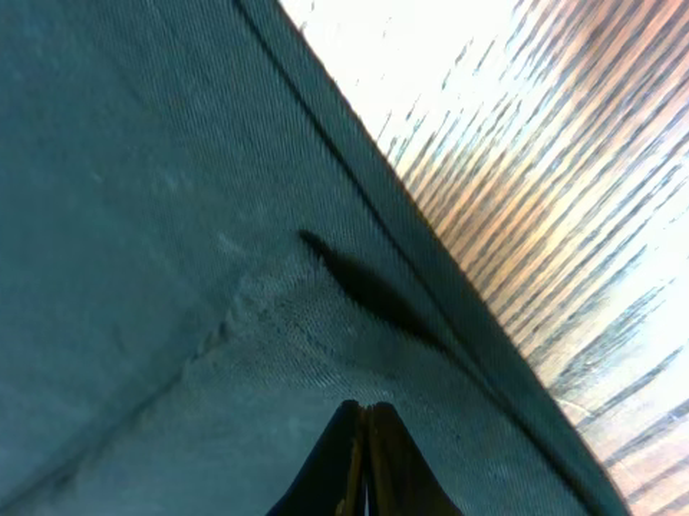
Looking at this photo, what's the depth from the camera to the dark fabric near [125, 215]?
about 13.0 centimeters
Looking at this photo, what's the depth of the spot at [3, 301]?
about 16.8 centimeters
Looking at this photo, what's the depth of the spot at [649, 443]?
about 10.6 centimeters
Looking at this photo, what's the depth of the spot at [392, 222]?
about 10.5 centimeters
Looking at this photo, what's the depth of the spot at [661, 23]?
about 7.3 centimeters
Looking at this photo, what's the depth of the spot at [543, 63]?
about 8.2 centimeters
